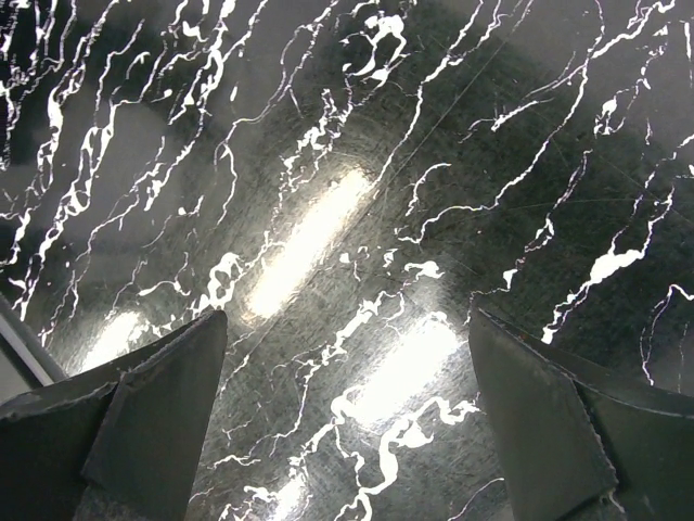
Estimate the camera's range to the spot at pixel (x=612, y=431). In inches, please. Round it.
About 3 in.
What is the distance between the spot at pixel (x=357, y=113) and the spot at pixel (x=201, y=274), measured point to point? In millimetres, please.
Somewhere around 164 mm.
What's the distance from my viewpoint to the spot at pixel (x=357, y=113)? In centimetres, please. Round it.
I'd say 27 cm.
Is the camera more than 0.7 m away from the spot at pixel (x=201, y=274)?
no
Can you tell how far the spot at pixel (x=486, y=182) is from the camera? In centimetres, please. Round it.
Roughly 25 cm from the viewpoint.
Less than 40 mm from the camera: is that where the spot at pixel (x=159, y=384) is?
no
